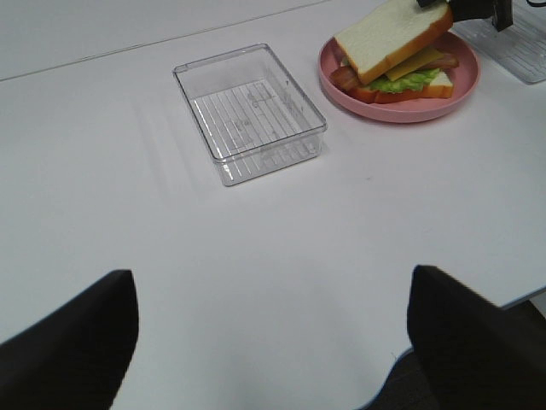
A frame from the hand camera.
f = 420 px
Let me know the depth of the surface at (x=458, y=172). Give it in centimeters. Roughly 47.1 cm
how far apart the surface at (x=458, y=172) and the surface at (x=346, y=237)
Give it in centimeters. Roughly 15.6 cm
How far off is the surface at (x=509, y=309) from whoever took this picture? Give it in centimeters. Roughly 36.9 cm
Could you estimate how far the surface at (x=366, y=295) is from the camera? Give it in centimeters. Roughly 38.1 cm
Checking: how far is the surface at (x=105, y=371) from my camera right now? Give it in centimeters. Roughly 10.0 cm
